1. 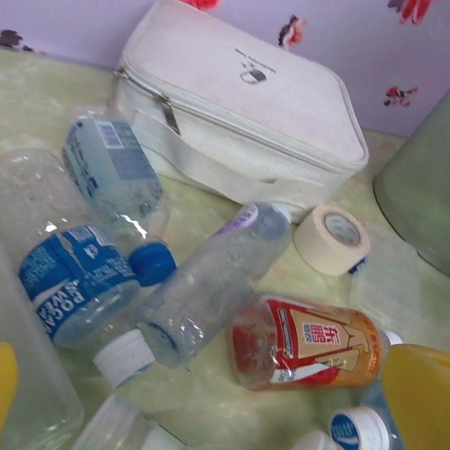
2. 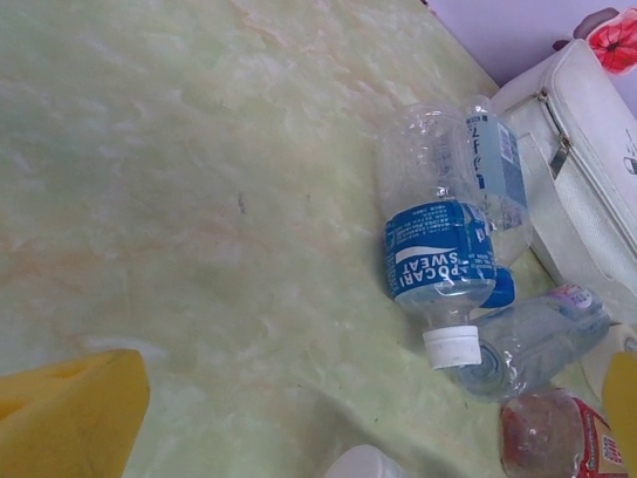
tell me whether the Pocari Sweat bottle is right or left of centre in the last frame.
Right

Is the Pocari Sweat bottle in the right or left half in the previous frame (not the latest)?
Left

